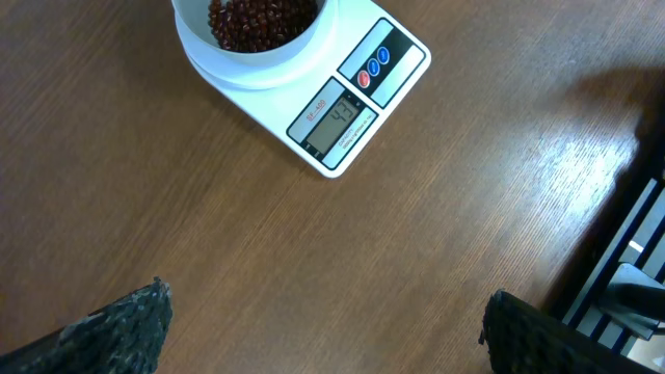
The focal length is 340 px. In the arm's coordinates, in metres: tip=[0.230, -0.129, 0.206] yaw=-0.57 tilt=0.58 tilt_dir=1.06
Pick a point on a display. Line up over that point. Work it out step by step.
Display: at (343, 113)
Going straight down, the gripper lands at: (339, 252)
Error right in the picture ≈ 0.002 m
Error up in the picture ≈ 0.125 m
Picture right, in the arm's axes = (cos(yaw), sin(yaw)) = (cos(-0.57), sin(-0.57)) = (0.842, -0.540)
Picture up, in the arm's axes = (-sin(yaw), cos(yaw)) = (0.540, 0.842)
Move = error right * picture right + error up * picture up = 0.002 * (0.842, -0.540) + 0.125 * (0.540, 0.842) = (0.069, 0.104) m
New position = tip + move = (0.230, -0.129) + (0.069, 0.104) = (0.299, -0.025) m
Distance to move = sqrt(0.069^2 + 0.104^2) = 0.125 m
Already lined up (within 0.02 m)? 0.125 >= 0.02, so no
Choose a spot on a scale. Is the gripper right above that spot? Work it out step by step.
Scale: at (322, 98)
Going straight down, the gripper lands at: (339, 252)
Error right in the picture ≈ -0.017 m
Error up in the picture ≈ 0.138 m
Picture right, in the arm's axes = (cos(yaw), sin(yaw)) = (cos(-0.57), sin(-0.57)) = (0.842, -0.540)
Picture up, in the arm's axes = (-sin(yaw), cos(yaw)) = (0.540, 0.842)
Move = error right * picture right + error up * picture up = -0.017 * (0.842, -0.540) + 0.138 * (0.540, 0.842) = (0.060, 0.125) m
New position = tip + move = (0.230, -0.129) + (0.060, 0.125) = (0.290, -0.004) m
Distance to move = sqrt(0.060^2 + 0.125^2) = 0.139 m
Lined up (within 0.02 m)? 0.139 >= 0.02, so no
